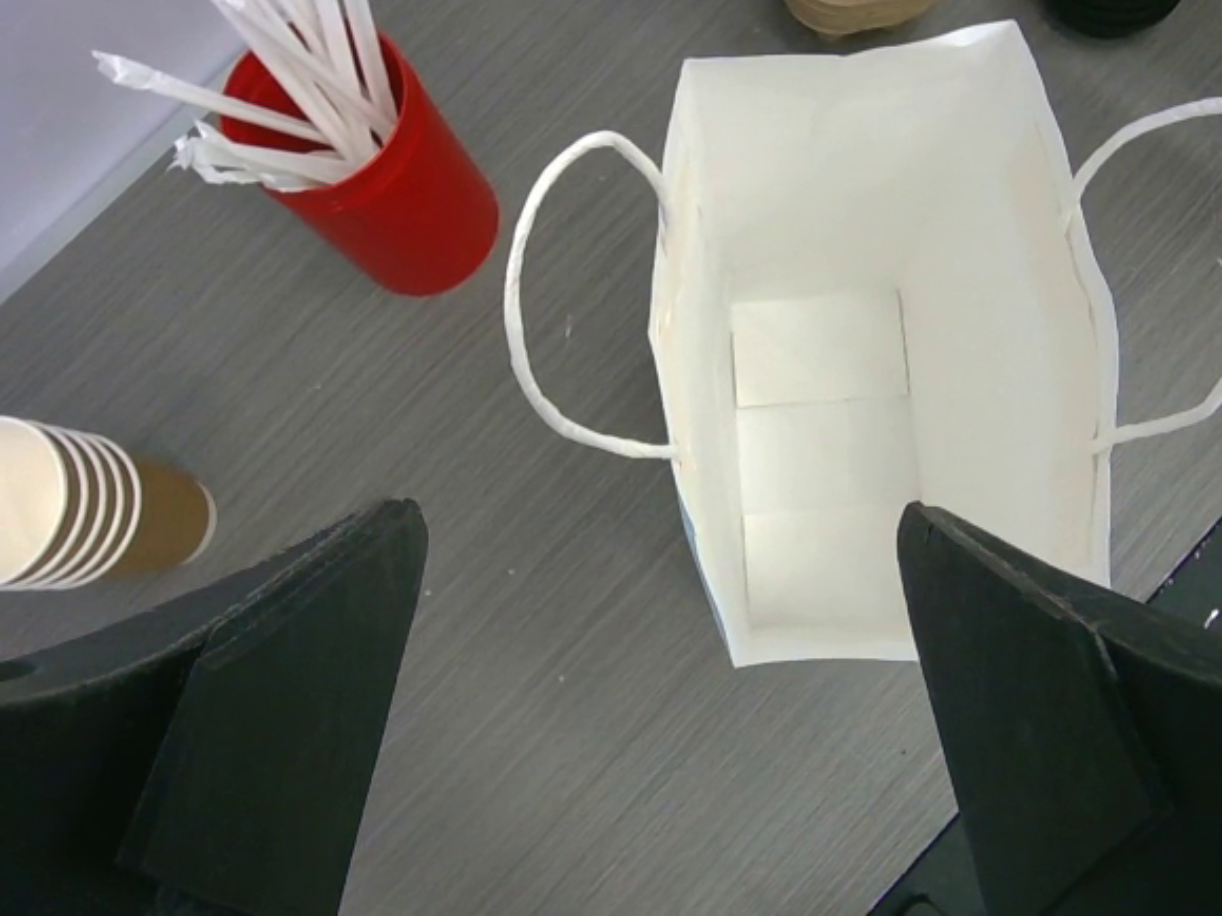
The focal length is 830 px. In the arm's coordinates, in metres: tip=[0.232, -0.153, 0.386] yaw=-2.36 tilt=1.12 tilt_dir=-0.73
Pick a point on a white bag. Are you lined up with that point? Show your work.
White bag: at (843, 178)
Going straight down, the gripper lands at: (704, 558)
Gap right in the picture ≈ 0.057 m
Gap up in the picture ≈ 0.170 m
Picture right, in the arm's axes = (cos(yaw), sin(yaw)) = (cos(-2.36), sin(-2.36)) = (-0.710, -0.704)
Picture up, in the arm's axes = (-sin(yaw), cos(yaw)) = (0.704, -0.710)
Move = gap right × picture right + gap up × picture up = 0.057 × (-0.710, -0.704) + 0.170 × (0.704, -0.710) = (0.079, -0.161) m
New position = tip + move = (0.232, -0.153) + (0.079, -0.161) = (0.311, -0.314) m
Length of the move = √(0.079² + (-0.161)²) = 0.179 m
Lined up (within 0.02 m)? 0.179 ≥ 0.02, so no
